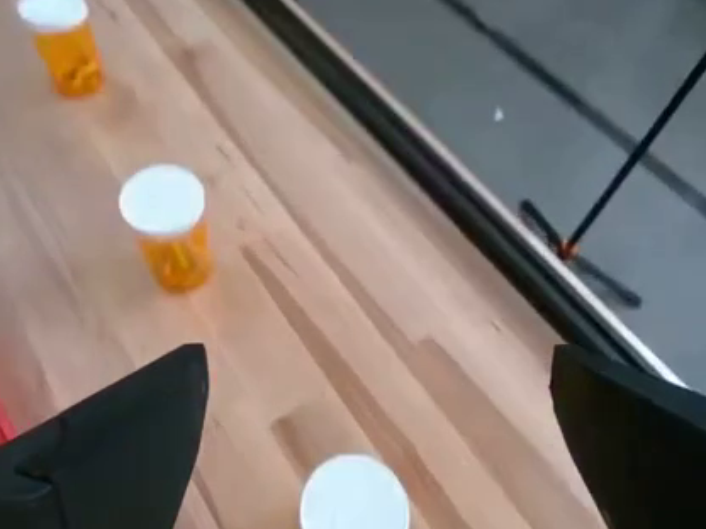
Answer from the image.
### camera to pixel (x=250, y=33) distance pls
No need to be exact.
0.50 meters.

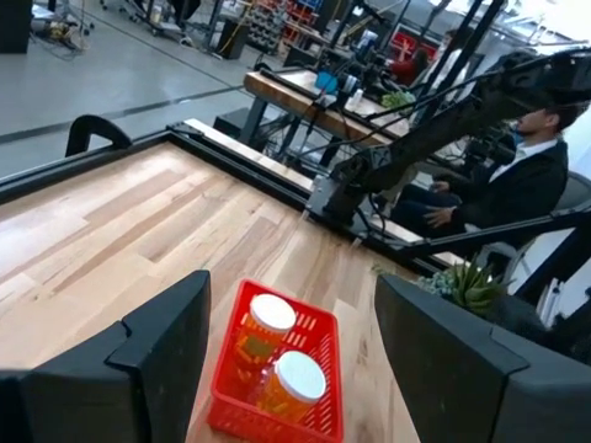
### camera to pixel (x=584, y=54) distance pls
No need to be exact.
0.45 meters.

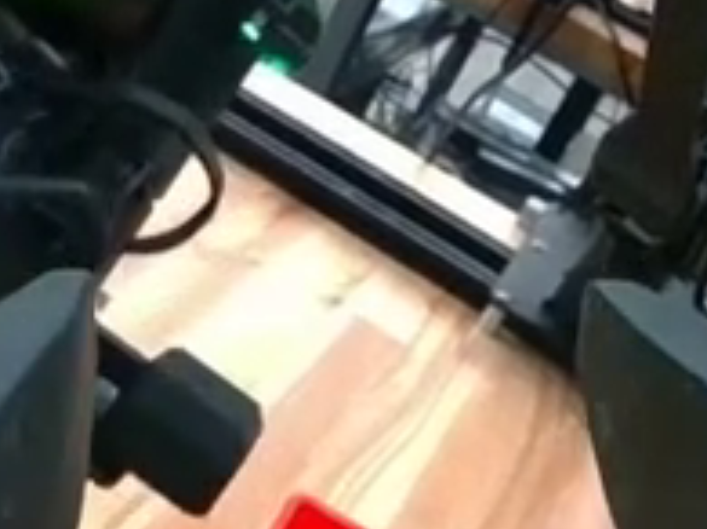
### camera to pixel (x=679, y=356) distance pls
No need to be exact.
0.09 meters.

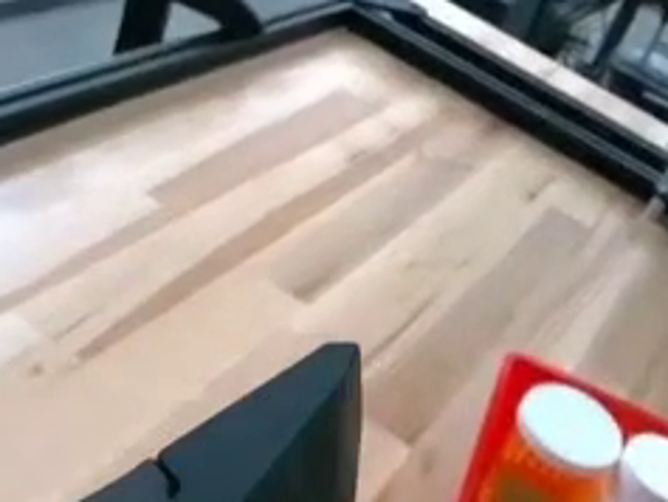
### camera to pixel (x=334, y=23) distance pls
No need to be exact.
0.79 meters.

